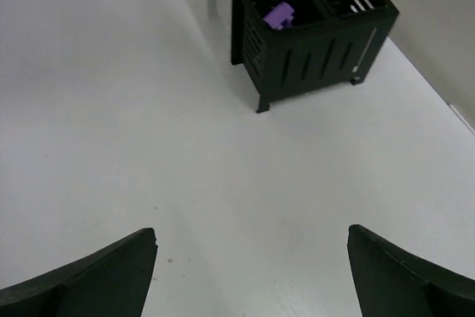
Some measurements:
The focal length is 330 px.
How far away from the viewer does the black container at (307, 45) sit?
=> Relative to the camera, the black container at (307, 45) sits at a depth of 15.8 inches.
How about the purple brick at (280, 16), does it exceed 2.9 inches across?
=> No
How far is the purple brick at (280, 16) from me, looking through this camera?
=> The camera is separated from the purple brick at (280, 16) by 15.1 inches.
